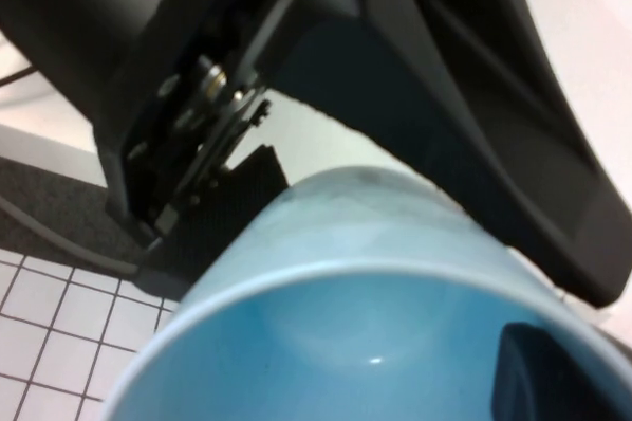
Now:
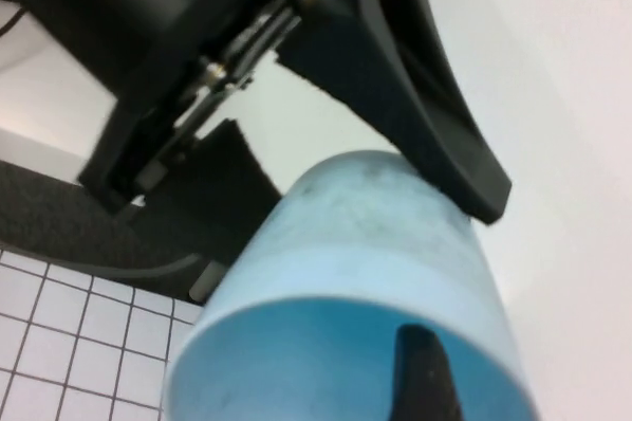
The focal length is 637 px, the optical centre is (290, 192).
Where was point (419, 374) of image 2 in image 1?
on the gripper
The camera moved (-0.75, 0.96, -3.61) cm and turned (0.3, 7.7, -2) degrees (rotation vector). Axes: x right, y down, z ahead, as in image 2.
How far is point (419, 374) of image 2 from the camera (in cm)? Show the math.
Same point in image 1: it moves with the camera, so can't triangulate
Depth by eye ~ 9.3 cm
